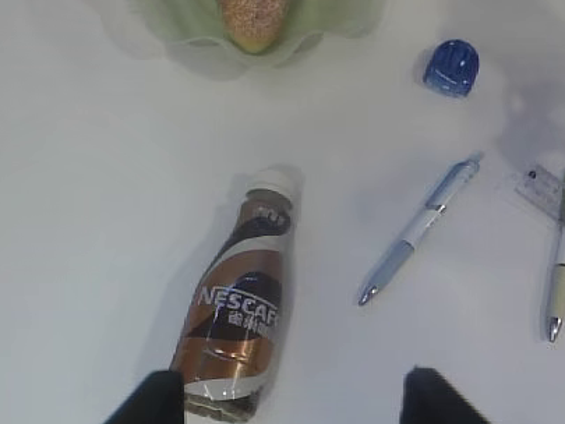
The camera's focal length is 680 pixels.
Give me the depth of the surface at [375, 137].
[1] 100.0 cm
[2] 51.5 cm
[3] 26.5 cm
[2] 51.5 cm
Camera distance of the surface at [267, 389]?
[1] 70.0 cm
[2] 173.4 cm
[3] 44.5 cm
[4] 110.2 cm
[3] 44.5 cm
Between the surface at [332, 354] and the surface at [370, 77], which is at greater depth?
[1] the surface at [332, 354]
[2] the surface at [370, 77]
[2] the surface at [370, 77]
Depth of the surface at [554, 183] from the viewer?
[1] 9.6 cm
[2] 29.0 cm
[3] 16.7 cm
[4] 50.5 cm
[4] 50.5 cm
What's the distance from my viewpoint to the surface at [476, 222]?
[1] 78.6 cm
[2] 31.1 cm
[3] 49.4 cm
[3] 49.4 cm
